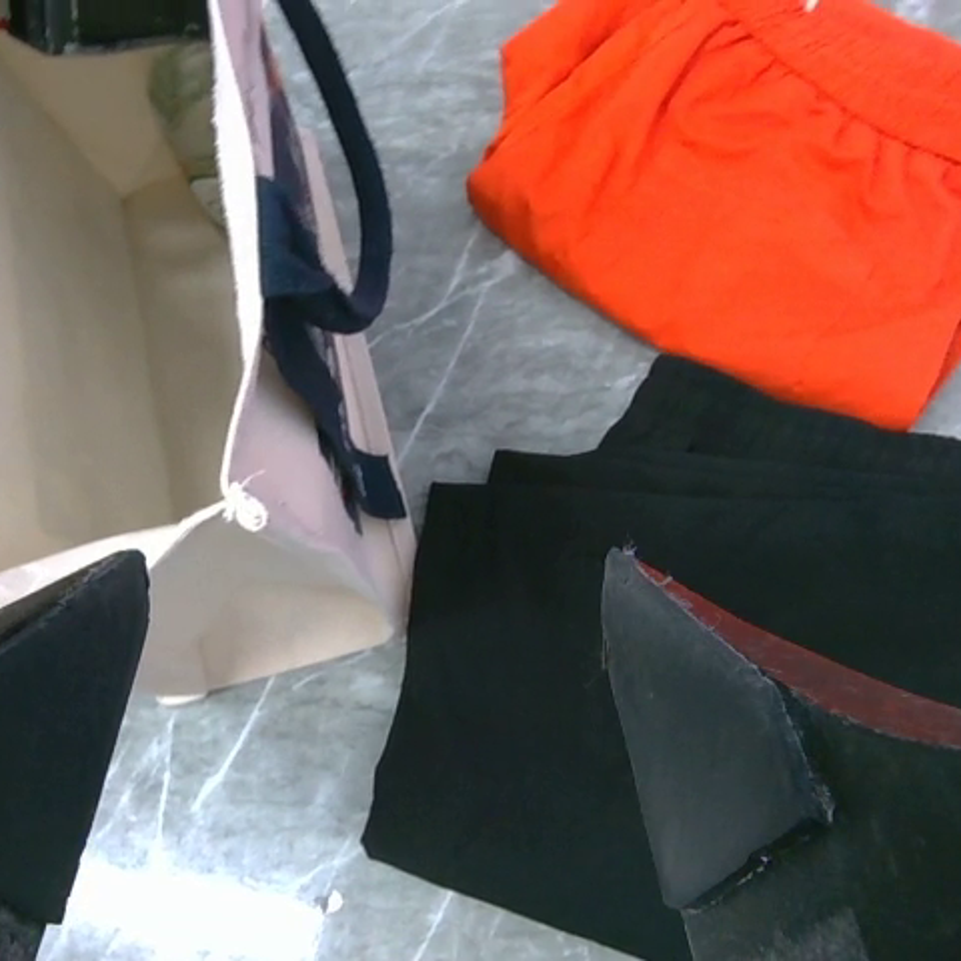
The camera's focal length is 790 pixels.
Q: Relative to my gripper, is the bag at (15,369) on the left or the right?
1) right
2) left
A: 2
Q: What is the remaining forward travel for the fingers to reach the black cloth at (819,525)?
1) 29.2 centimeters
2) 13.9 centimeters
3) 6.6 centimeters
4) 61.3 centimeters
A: 2
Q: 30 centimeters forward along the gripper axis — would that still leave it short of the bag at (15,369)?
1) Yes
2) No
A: 2
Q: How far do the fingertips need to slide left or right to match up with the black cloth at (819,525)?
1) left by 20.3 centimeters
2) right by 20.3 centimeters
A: 2
